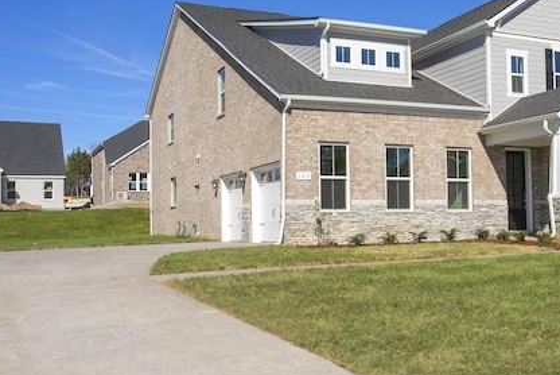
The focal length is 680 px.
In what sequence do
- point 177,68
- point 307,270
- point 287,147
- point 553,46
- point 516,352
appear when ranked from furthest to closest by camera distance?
point 177,68 → point 553,46 → point 287,147 → point 307,270 → point 516,352

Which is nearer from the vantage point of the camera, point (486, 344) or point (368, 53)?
point (486, 344)

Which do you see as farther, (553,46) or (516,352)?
(553,46)

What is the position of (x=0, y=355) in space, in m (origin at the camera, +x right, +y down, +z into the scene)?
(-2.71, 1.63, 6.91)

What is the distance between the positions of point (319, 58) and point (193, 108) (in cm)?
748

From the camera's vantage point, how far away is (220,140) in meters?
23.1

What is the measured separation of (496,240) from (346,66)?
21.8 ft

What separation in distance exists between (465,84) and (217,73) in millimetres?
8255

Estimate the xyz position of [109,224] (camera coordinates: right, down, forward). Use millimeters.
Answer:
(-8961, 1946, 36937)

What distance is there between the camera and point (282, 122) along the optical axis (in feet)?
58.9

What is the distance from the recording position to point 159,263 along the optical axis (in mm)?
13651

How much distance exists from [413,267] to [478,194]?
871 cm

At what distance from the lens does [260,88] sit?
762 inches

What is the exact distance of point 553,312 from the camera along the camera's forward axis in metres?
7.69

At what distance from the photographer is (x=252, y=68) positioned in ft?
63.8

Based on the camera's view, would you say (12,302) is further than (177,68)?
No

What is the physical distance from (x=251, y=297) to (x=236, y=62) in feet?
42.0

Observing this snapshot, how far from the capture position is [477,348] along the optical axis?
6220mm

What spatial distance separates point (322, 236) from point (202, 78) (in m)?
9.40

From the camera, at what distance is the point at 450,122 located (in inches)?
780

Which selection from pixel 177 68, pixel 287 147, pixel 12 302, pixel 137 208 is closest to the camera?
pixel 12 302

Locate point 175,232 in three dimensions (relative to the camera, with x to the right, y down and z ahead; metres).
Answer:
(-4.22, 1.83, 28.23)

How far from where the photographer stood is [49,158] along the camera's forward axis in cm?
5463
